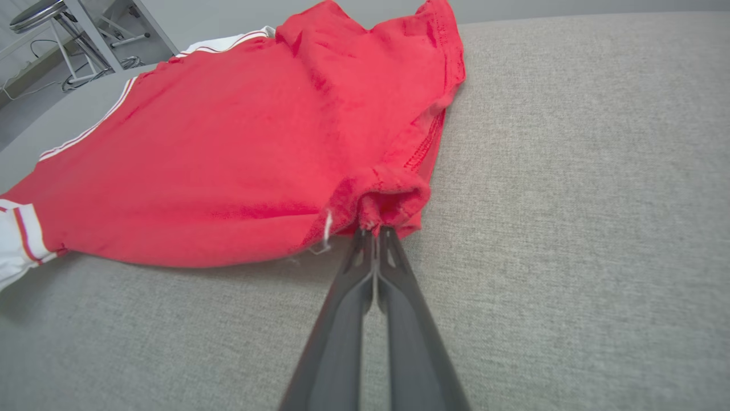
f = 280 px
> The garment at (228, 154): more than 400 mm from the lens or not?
no
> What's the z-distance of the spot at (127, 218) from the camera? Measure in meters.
0.207 m
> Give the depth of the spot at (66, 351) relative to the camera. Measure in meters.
0.176 m
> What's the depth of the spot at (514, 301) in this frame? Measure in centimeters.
12.8 cm
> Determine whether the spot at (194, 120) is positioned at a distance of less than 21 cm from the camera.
no
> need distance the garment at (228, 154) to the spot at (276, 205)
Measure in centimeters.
7.7 cm
